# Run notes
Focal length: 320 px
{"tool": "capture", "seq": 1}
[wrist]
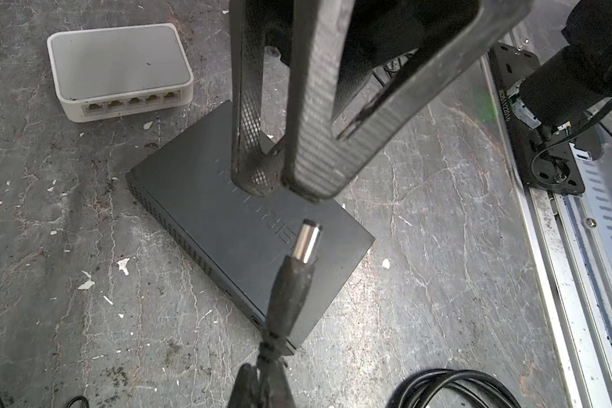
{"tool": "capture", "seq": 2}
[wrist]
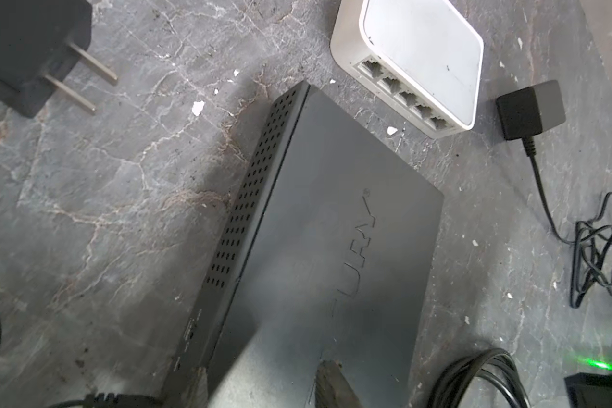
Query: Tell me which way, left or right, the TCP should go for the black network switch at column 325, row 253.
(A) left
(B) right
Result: B
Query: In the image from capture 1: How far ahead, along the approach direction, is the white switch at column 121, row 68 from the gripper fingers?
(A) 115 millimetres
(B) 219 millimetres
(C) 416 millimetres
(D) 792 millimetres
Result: B
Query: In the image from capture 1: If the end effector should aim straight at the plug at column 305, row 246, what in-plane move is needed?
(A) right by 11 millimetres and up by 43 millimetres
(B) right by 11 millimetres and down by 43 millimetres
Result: A
